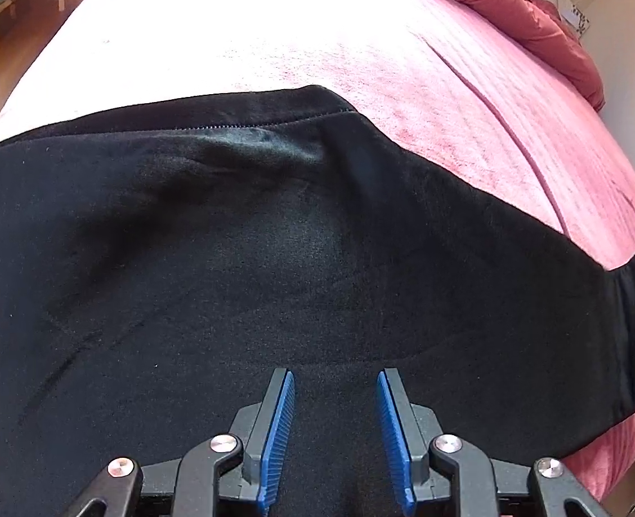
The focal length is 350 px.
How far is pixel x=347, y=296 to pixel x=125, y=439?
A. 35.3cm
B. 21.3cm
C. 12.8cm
C. 12.8cm
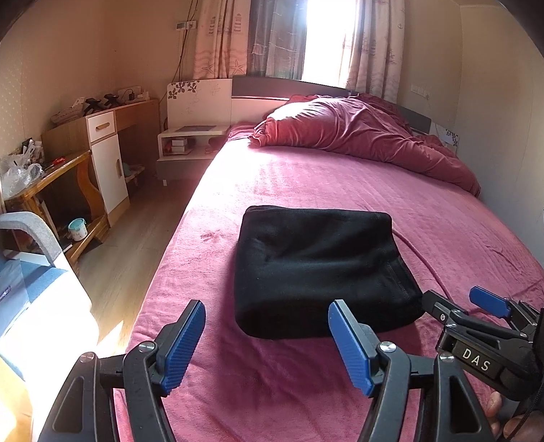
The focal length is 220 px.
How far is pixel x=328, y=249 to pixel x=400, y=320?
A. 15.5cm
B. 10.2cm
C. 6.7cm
A. 15.5cm
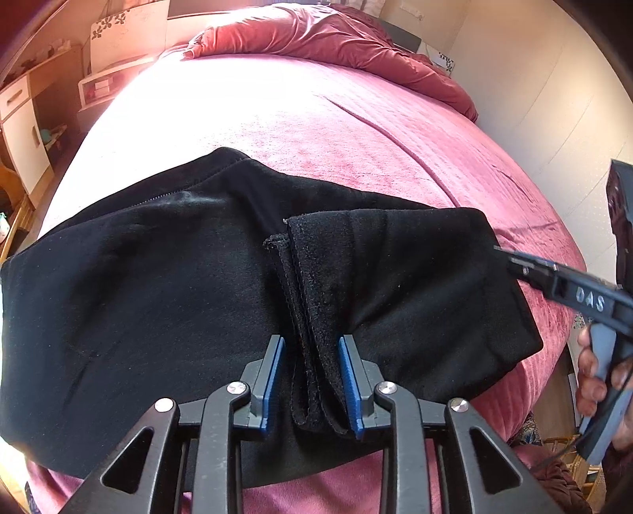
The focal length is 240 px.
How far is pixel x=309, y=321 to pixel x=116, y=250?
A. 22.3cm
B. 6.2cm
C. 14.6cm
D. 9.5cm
C. 14.6cm
